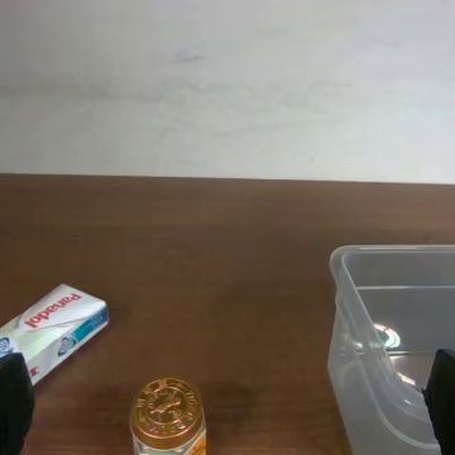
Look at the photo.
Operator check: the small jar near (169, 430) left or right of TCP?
left
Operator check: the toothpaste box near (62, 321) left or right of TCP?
left
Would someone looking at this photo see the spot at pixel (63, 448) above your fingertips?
no
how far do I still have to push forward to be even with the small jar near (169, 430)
7.5 centimeters
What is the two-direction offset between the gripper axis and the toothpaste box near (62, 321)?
left: 13.1 centimeters, then down: 12.8 centimeters
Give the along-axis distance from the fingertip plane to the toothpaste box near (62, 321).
17.7 centimeters
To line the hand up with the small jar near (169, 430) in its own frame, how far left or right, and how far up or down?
left: 3.3 centimeters, then down: 11.7 centimeters
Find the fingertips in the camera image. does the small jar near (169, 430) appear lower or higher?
lower
